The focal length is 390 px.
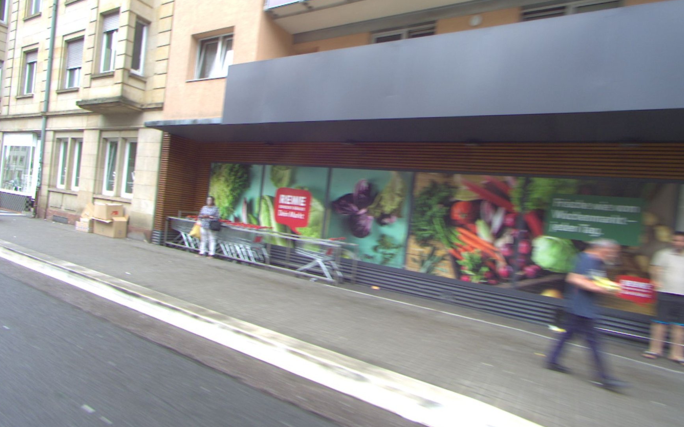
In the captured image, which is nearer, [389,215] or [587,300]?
[587,300]

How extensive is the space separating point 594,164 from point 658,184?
36.6 inches

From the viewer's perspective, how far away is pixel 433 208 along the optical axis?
809cm

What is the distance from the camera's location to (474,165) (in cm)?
773

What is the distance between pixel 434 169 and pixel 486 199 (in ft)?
3.92

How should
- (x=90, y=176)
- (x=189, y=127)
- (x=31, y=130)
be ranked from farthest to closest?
(x=31, y=130) > (x=90, y=176) > (x=189, y=127)

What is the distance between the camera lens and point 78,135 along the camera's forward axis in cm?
1404

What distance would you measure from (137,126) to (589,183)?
11.9 m

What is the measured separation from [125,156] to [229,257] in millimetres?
5908

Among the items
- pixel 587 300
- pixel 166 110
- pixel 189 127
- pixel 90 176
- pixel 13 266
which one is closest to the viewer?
pixel 587 300

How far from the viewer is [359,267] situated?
29.2ft

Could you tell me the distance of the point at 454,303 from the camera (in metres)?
7.73

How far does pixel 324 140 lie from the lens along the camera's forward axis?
9362mm

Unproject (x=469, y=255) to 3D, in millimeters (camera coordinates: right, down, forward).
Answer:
(2513, 802, 7704)

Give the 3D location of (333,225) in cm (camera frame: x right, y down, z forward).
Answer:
(-21, 28, 938)

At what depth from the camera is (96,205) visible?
11.9m

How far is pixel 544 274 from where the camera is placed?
7.01 meters

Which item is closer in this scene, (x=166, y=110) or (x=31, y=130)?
(x=166, y=110)

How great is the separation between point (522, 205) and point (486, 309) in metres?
2.01

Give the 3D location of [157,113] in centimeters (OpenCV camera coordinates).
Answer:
(-547, -285, 1149)

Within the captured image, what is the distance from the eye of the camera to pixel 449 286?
25.8ft

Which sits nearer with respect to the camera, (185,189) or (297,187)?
(297,187)

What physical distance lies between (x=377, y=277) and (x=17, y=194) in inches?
661
